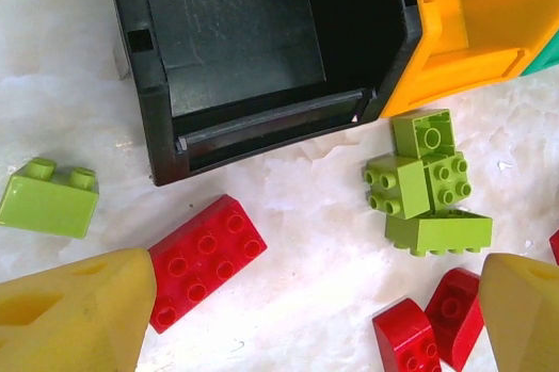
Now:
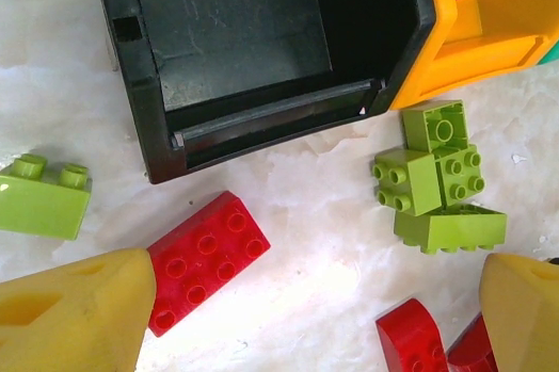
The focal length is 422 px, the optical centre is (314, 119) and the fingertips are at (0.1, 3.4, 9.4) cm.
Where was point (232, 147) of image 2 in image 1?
[231, 152]
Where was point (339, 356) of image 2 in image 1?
[332, 356]
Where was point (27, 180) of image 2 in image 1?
[39, 181]
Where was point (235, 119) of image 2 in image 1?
[235, 125]
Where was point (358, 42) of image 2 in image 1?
[351, 53]
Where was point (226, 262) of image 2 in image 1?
[225, 262]
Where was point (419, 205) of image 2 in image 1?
[409, 209]
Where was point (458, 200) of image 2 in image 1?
[446, 205]
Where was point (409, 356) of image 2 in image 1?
[403, 353]
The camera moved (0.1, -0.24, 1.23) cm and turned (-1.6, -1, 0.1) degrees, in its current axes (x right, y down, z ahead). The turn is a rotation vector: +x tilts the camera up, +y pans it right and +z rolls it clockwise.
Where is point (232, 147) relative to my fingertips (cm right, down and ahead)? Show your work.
Same point in image 1: (231, 152)
Lens distortion: small
Without the rotation = (231, 152) rotated by (1.6, 1, -0.1) degrees = (239, 140)
Disparity in x = 239 - 232 = 7 px, too small to triangulate
Depth by eye ≈ 18.1 cm
Right of the camera = (x - centre x) × depth / focal length = (232 - 314) × 18.1 / 422 = -3.5 cm
Down from the camera = (y - centre y) × depth / focal length = (147 - 119) × 18.1 / 422 = 1.2 cm
From the fingertips = (right, down, depth) - fingertips = (-3.5, 1.2, 18.1) - (0.1, 3.4, 9.4) = (-3.6, -2.2, 8.7) cm
Would closing now pinch that exact spot? no
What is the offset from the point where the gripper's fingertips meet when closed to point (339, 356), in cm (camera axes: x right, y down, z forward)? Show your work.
Same point in image 1: (332, 356)
Lens distortion: small
Without the rotation = (332, 356) rotated by (1.6, 1, -0.1) degrees = (339, 341)
Disparity in y = 341 - 356 = -15 px
Pixels from centre = 341 - 119 = 222 px
Depth = (focal length × move down - pixels from centre × move ahead) / disparity = (422 × (-0.24) - 222 × 1.23) / (-15) = (-101.28 - 273.06) / (-15) = -374.34 / (-15) = 25.0 cm
Right of the camera ≈ 1.5 cm
Down from the camera ≈ 14.3 cm
From the fingertips = (right, down, depth) - fingertips = (1.5, 14.3, 25.0) - (0.1, 3.4, 9.4) = (1.4, 10.9, 15.6) cm
Would closing now pinch that exact spot? no
